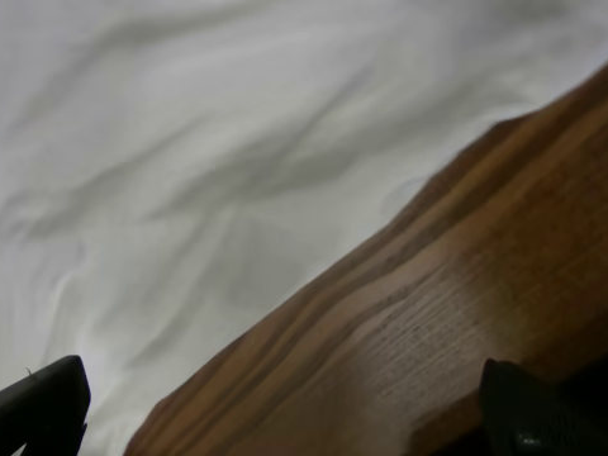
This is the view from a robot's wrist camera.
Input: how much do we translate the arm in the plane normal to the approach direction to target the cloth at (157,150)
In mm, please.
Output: 57 mm left, 29 mm up
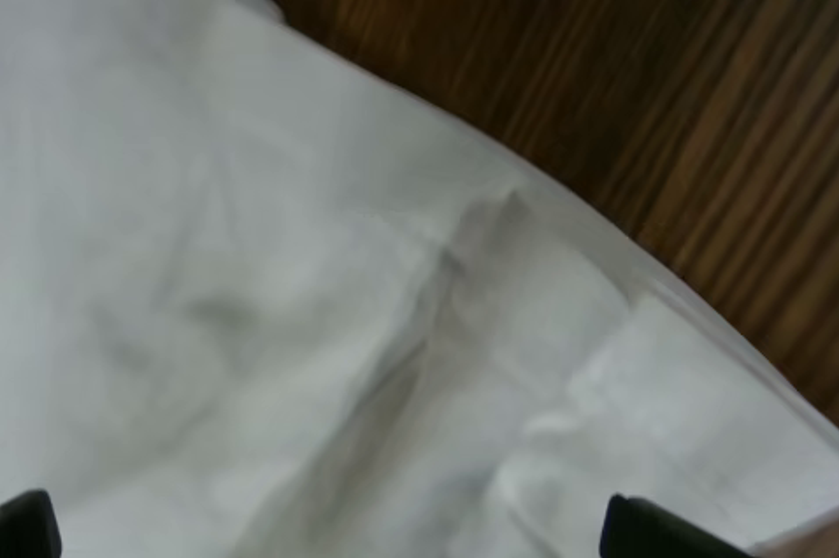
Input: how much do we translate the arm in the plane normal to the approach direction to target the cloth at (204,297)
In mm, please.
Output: 43 mm left, 3 mm up
